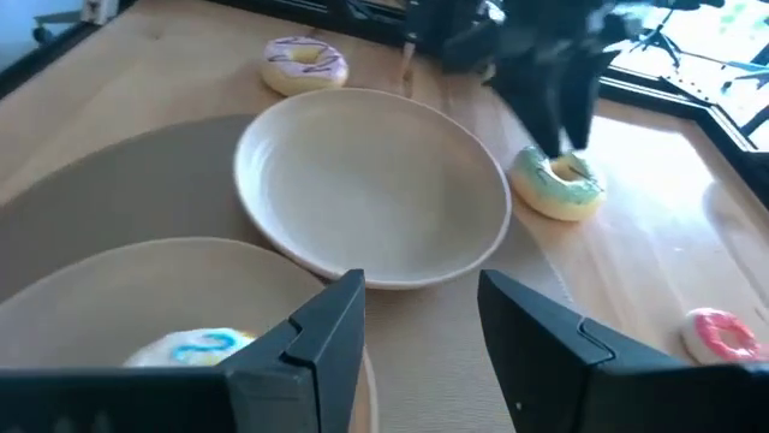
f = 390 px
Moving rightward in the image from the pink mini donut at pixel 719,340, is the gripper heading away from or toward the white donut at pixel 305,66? away from
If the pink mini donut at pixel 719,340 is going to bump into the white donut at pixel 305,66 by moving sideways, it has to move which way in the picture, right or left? left
